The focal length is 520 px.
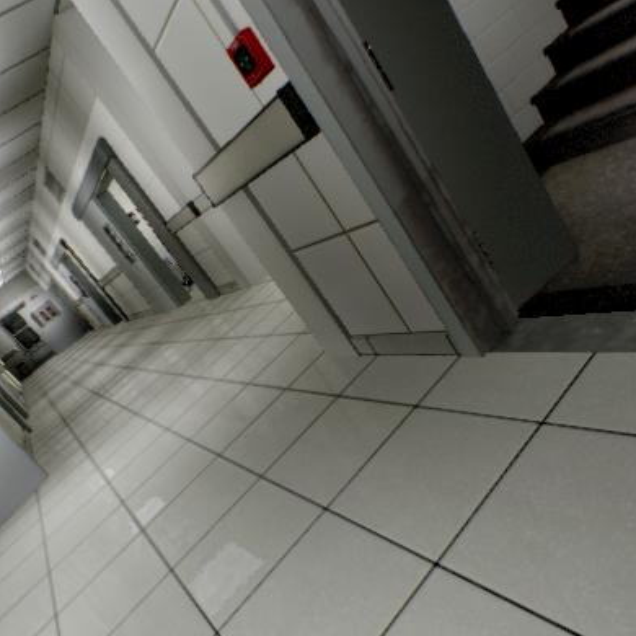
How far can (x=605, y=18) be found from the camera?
320 cm

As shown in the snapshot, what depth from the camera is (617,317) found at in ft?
5.66

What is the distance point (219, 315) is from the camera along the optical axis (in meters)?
5.68

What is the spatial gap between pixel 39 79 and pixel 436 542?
22.1 ft

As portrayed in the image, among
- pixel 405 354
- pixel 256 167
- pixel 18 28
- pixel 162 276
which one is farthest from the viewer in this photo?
pixel 162 276

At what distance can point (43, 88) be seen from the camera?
20.5ft

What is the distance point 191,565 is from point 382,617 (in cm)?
91

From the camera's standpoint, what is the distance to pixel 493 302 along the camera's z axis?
196 cm

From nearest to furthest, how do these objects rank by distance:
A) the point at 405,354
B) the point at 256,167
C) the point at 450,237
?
the point at 450,237 < the point at 256,167 < the point at 405,354

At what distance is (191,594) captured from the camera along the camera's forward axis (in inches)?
67.3

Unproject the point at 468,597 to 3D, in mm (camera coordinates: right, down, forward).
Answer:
(326, 618, 1159)

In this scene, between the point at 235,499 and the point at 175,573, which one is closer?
the point at 175,573

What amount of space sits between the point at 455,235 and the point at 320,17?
2.67ft

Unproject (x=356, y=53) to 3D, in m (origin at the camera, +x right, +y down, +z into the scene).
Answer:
(0.11, -0.82, 1.70)

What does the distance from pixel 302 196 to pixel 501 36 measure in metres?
2.05

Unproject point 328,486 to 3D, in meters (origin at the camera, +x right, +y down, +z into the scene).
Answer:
(0.03, 0.59, 1.80)

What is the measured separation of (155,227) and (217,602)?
18.9 ft

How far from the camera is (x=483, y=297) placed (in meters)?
1.96

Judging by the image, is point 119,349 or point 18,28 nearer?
point 18,28

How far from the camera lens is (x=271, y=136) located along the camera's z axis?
1899mm

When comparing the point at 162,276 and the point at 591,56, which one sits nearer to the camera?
the point at 591,56

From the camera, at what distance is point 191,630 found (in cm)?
155

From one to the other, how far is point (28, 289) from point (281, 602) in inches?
862
